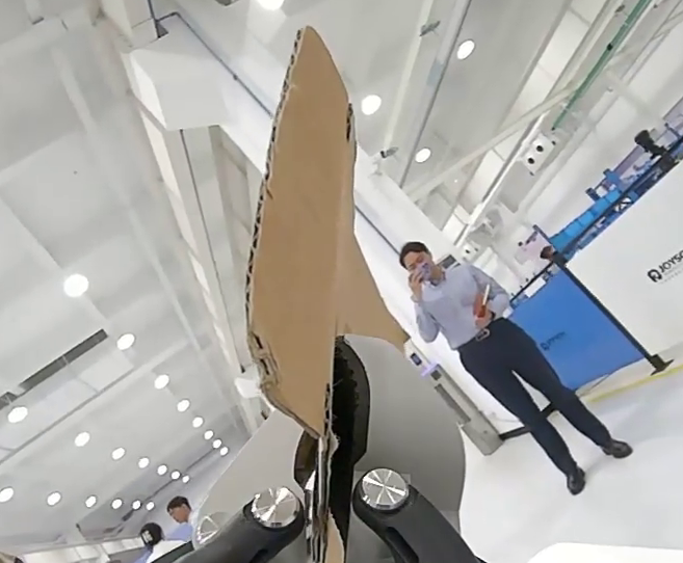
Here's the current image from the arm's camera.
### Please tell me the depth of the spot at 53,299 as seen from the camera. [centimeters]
Roughly 397.8 centimeters.

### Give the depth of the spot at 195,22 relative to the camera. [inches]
Roughly 117.4 inches.

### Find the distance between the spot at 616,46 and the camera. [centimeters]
Roughly 512.0 centimeters.

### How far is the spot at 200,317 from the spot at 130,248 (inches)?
Roughly 57.2 inches.

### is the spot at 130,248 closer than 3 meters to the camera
No.

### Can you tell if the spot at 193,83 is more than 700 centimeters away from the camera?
No.

